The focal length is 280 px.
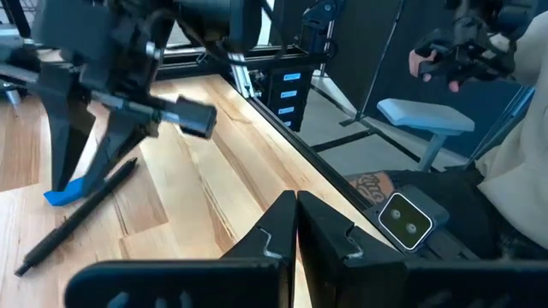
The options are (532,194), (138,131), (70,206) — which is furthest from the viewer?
(532,194)

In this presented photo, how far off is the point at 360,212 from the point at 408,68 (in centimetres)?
191.4

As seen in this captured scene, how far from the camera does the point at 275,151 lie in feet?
1.219

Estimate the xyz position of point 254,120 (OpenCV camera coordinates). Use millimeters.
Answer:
(-32, -56, 427)

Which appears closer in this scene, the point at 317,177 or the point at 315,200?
the point at 315,200

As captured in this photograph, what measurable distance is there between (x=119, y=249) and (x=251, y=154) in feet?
0.592

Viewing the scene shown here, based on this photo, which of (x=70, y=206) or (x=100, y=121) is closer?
(x=70, y=206)

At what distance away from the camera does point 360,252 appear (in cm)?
6.0

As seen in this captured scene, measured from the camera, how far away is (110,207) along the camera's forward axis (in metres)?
0.268

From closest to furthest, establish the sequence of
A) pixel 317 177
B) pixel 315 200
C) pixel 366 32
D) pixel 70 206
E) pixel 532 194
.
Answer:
pixel 315 200 < pixel 70 206 < pixel 317 177 < pixel 532 194 < pixel 366 32

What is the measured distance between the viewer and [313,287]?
8.3 cm

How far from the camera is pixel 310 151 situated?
0.379 metres

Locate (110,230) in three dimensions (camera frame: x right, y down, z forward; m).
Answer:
(-0.149, 0.067, 0.249)

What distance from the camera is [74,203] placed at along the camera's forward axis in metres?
0.266

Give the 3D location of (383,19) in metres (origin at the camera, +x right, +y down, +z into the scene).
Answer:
(0.760, -0.971, 1.947)

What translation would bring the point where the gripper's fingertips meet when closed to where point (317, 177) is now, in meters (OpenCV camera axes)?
(0.041, 0.007, 0.231)

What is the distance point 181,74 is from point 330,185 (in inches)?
13.66

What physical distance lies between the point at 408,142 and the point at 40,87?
2.263m

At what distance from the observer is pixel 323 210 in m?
0.086

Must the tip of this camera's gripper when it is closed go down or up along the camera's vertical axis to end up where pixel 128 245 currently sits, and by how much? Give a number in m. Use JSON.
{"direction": "down", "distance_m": 0.059}

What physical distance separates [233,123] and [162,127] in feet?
0.324

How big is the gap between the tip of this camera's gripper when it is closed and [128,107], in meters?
0.188

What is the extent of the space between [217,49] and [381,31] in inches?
83.14

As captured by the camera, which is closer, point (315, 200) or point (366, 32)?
point (315, 200)

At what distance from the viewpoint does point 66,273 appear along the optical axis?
215 mm

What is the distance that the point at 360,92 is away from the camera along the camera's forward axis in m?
2.340

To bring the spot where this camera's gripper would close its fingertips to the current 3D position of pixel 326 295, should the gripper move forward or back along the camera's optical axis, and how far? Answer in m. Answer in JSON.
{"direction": "back", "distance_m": 0.038}
